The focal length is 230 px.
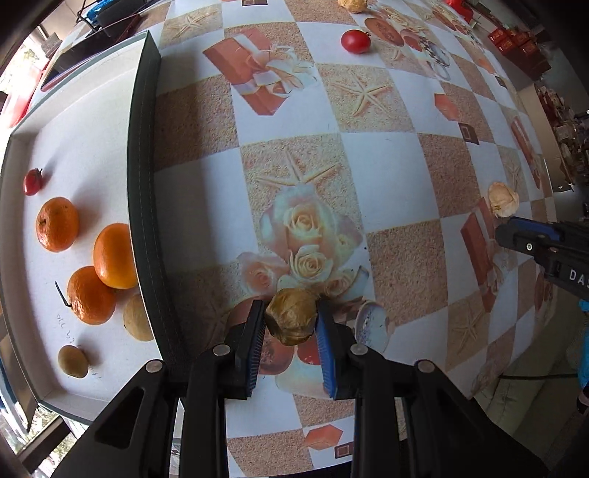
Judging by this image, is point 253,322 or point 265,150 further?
point 265,150

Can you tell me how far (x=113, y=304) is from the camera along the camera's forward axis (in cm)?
9.9

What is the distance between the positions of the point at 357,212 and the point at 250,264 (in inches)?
2.71

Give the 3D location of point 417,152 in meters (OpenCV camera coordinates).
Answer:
(0.091, -0.070, 0.131)

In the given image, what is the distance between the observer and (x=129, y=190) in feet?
0.28

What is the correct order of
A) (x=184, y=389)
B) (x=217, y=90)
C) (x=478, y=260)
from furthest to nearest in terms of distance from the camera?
(x=478, y=260), (x=217, y=90), (x=184, y=389)

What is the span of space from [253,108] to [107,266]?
0.12 meters

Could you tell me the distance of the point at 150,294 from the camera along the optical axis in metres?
0.09

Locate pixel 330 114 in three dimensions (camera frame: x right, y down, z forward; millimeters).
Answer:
(27, -88, 125)

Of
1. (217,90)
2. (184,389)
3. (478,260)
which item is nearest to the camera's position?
(184,389)

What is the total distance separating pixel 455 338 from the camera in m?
0.14

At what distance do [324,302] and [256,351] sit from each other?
43mm

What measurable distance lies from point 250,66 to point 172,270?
149mm

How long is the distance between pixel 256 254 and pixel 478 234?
6.91 inches

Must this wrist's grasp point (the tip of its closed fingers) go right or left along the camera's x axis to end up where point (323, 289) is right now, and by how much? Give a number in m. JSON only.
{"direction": "right", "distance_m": 0.020}

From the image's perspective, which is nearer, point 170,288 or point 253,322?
point 253,322

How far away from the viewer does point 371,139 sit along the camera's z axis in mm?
128

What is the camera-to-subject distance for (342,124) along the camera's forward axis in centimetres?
12.6

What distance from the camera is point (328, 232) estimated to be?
126 mm

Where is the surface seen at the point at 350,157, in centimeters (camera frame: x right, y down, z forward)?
(3.8, -5.7, 12.7)

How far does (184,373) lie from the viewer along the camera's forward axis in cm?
6.5

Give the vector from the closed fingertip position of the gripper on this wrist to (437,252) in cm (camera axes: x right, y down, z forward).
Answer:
(10.4, -3.3, 0.3)

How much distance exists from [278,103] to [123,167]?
110mm

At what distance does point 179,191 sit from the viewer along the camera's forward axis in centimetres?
12.0

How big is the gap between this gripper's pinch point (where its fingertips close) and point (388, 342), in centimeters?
7.2

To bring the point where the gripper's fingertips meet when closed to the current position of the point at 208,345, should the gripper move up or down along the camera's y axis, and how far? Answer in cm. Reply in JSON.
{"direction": "down", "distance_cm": 2.3}

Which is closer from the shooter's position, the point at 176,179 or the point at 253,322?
the point at 253,322
